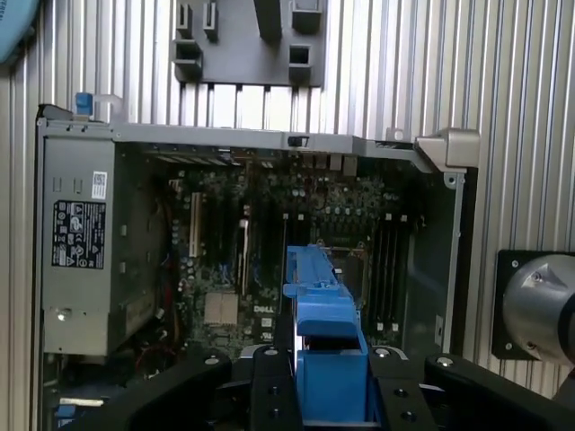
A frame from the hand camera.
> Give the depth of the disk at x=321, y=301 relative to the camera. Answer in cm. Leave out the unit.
13.0
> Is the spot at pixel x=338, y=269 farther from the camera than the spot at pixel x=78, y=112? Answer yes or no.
Yes.
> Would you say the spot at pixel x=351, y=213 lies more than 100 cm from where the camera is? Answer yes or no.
No.
